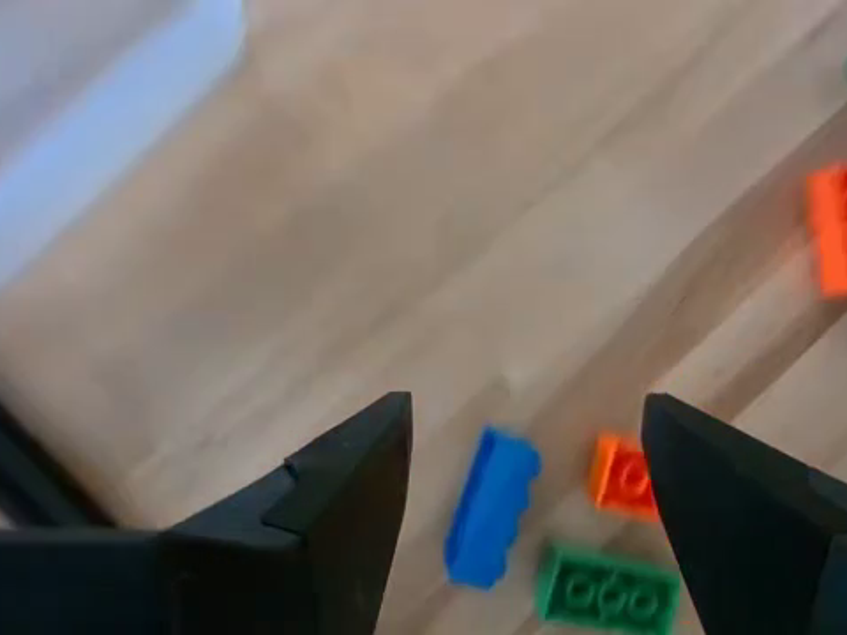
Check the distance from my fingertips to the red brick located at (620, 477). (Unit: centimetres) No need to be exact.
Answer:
18 centimetres
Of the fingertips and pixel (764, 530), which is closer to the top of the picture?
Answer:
the fingertips
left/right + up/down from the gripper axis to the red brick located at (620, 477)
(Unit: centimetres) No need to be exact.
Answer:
5 centimetres to the right / 11 centimetres down
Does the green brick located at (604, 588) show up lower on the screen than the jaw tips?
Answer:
yes
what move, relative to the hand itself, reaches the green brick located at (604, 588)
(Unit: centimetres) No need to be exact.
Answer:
5 centimetres to the right / 16 centimetres down / 12 centimetres forward
